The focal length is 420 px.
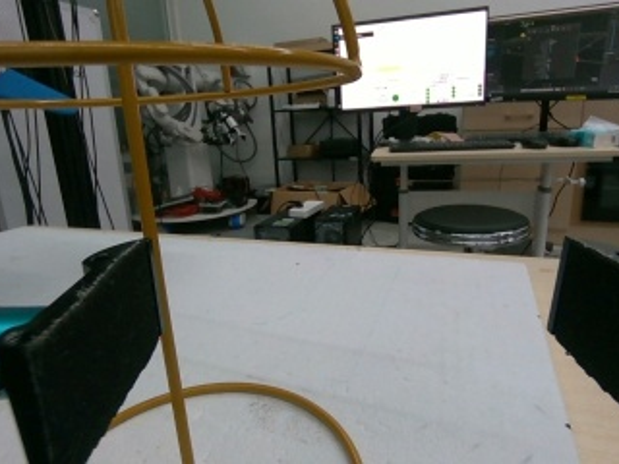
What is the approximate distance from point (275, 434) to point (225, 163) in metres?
3.70

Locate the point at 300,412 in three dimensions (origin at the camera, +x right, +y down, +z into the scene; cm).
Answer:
(-0.5, 10.5, 24.5)

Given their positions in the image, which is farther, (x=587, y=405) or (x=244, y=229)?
(x=244, y=229)

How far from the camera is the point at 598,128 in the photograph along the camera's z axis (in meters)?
1.38

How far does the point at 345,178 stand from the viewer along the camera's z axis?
3.44 m

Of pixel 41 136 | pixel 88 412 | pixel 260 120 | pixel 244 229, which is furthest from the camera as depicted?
pixel 260 120

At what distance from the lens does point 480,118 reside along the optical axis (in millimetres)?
2353

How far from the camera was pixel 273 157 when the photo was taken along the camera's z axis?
3.61 metres

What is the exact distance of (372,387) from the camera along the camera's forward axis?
0.26 meters

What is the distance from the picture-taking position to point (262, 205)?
3.49 meters

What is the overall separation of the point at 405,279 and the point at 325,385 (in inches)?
7.39

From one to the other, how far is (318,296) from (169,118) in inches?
107.16

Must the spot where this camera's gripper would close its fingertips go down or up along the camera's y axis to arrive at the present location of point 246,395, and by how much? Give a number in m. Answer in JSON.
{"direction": "down", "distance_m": 0.096}

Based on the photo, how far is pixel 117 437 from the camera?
231mm

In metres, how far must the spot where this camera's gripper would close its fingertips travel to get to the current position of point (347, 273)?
0.34

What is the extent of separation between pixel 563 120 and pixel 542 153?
3.846 ft

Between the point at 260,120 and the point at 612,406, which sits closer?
the point at 612,406

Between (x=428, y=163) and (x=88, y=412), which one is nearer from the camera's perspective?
(x=88, y=412)

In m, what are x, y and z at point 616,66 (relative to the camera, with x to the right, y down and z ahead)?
(1.094, -0.591, 1.487)

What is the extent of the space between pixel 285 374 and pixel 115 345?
224mm

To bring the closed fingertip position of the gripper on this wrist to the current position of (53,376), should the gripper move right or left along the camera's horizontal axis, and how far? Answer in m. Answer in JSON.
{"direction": "left", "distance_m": 0.042}

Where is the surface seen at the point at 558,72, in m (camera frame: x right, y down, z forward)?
(0.941, -0.604, 1.579)

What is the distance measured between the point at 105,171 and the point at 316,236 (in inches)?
46.23

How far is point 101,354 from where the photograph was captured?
0.219ft

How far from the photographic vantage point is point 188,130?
2917mm

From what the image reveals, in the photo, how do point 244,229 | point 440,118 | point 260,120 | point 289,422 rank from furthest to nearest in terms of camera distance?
point 260,120 → point 244,229 → point 440,118 → point 289,422

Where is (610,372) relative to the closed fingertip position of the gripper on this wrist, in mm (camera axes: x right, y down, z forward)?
(47, 20, -35)
